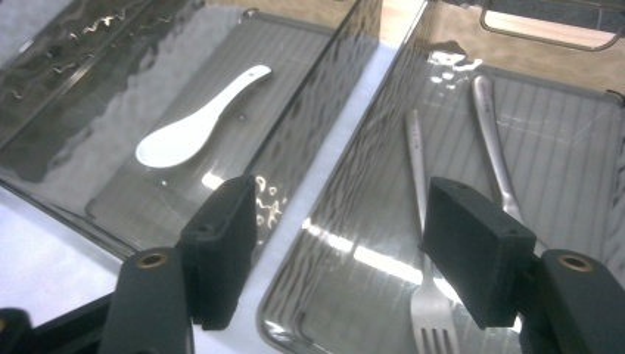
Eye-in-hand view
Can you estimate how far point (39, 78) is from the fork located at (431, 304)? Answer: About 32.2 cm.
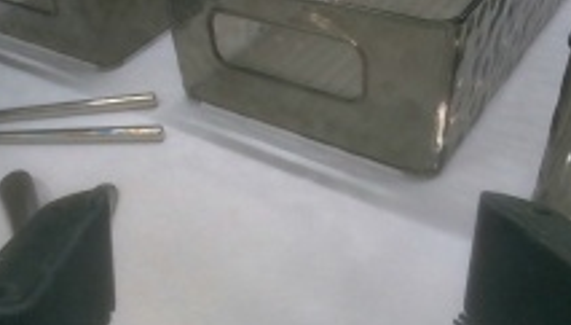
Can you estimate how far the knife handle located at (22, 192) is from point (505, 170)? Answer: About 22.5 cm.
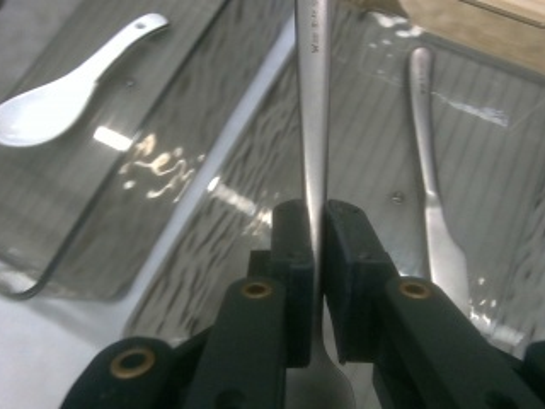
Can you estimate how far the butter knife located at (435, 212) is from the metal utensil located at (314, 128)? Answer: About 15.3 cm.
